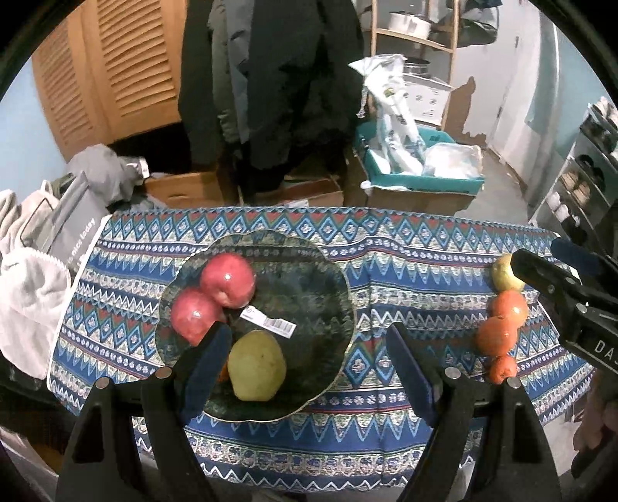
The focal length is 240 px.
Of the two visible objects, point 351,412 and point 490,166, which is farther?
point 490,166

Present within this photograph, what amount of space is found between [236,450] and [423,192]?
63.2 cm

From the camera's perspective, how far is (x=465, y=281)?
1.064 ft

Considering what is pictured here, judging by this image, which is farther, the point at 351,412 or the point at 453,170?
the point at 453,170

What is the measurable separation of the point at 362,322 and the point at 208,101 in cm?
58.0

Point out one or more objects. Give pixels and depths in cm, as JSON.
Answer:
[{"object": "plate", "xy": [328, 285], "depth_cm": 29.1}, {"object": "pear", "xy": [257, 367], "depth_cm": 20.8}]

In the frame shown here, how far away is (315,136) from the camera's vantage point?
588 mm

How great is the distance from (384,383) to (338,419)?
0.066m

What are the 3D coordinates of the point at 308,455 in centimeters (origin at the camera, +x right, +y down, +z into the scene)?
(0.1, 20.8, 18.8)

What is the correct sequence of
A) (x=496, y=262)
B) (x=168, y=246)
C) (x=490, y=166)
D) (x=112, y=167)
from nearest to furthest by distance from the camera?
(x=496, y=262) → (x=168, y=246) → (x=112, y=167) → (x=490, y=166)

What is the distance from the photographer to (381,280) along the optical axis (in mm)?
297

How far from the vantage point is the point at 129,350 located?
26.2 centimetres

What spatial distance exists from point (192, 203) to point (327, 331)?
0.774 metres

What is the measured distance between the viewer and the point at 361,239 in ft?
1.124

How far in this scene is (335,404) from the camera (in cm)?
23.1

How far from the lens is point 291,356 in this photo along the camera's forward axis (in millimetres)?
269

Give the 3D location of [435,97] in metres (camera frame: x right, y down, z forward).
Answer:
(0.427, -0.543, 0.566)

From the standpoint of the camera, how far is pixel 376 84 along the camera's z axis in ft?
1.326
